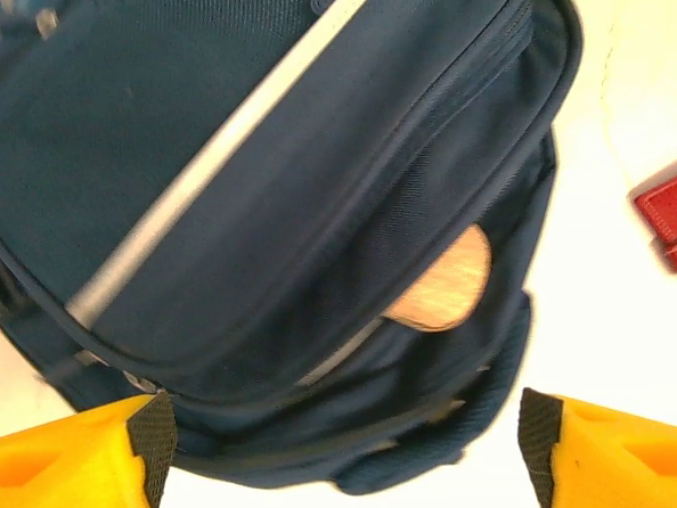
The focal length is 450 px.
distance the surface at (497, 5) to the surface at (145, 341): 0.181 meters
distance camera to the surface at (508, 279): 0.249 meters
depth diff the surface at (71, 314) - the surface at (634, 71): -0.185 meters
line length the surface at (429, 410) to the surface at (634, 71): 0.326 meters
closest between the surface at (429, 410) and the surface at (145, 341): The surface at (145, 341)
